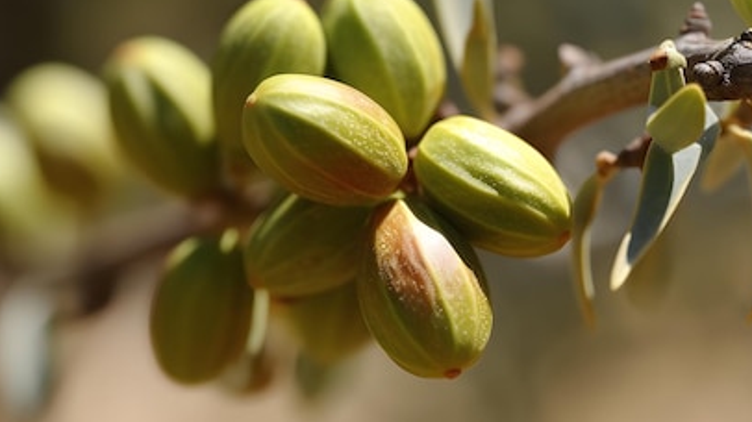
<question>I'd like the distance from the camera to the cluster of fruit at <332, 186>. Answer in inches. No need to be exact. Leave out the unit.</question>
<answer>7</answer>
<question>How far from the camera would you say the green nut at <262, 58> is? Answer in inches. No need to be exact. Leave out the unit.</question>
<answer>8</answer>
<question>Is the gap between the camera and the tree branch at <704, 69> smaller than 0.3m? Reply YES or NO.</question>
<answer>YES.</answer>
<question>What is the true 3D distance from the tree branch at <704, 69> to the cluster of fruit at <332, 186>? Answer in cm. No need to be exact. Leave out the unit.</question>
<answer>4</answer>
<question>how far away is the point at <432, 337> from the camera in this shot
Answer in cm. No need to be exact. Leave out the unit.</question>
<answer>17</answer>
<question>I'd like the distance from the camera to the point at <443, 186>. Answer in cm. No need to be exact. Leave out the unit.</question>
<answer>18</answer>
